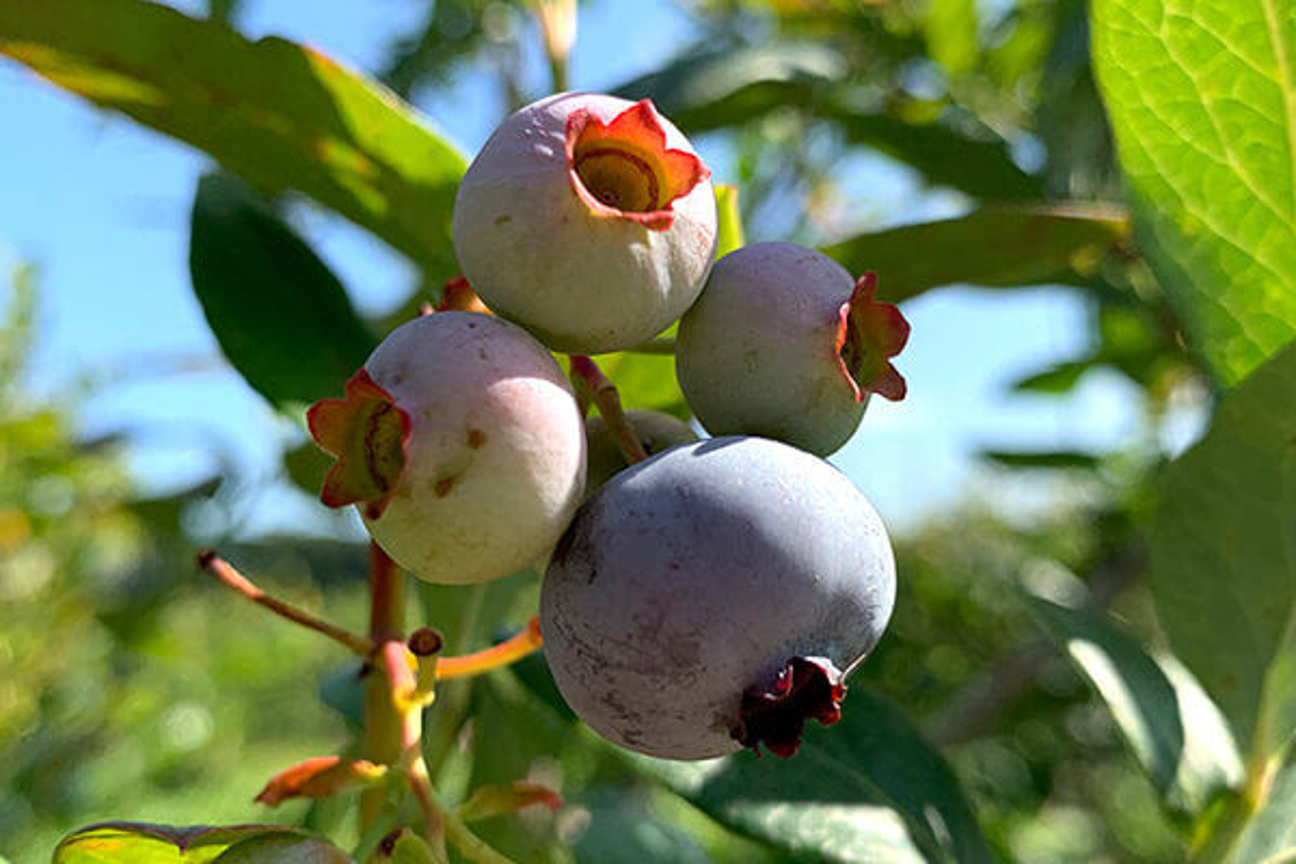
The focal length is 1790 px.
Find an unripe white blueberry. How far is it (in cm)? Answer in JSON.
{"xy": [456, 448], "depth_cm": 7.7}
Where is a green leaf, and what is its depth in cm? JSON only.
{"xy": [986, 249], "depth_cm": 12.0}
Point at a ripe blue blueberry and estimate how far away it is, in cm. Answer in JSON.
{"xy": [718, 597], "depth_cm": 7.5}
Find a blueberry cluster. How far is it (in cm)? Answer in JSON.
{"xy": [672, 528], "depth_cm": 7.7}
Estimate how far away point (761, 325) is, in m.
0.086
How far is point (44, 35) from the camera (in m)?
0.111
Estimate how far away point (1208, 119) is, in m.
0.104
